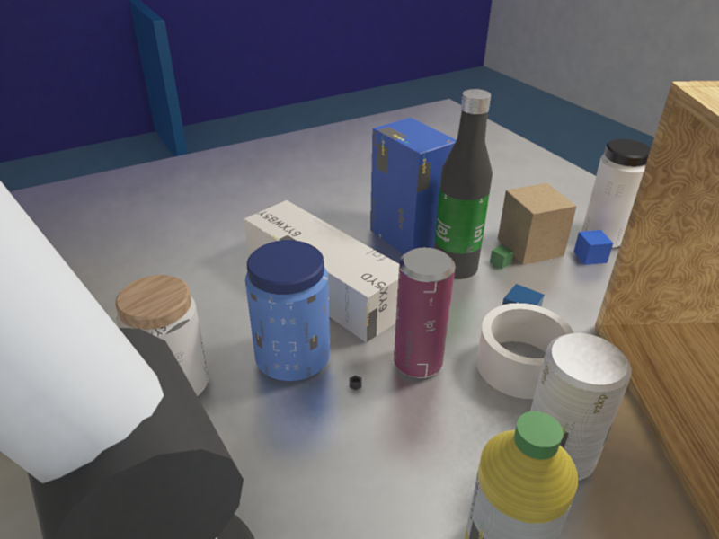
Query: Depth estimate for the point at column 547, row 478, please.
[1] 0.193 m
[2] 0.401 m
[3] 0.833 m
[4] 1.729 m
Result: [2] 0.401 m
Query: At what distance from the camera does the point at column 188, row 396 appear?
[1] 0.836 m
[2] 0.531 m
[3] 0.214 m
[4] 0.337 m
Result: [4] 0.337 m
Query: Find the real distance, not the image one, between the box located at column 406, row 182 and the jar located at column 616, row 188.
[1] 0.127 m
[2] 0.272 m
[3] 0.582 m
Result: [2] 0.272 m
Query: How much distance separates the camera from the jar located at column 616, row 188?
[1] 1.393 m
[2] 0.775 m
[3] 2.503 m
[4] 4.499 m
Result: [2] 0.775 m
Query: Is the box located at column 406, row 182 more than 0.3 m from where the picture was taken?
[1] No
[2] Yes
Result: [2] Yes
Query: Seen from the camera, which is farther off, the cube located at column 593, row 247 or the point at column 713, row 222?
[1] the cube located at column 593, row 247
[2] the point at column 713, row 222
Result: [1] the cube located at column 593, row 247
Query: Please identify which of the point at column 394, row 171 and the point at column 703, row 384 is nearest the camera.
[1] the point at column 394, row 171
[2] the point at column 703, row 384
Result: [2] the point at column 703, row 384
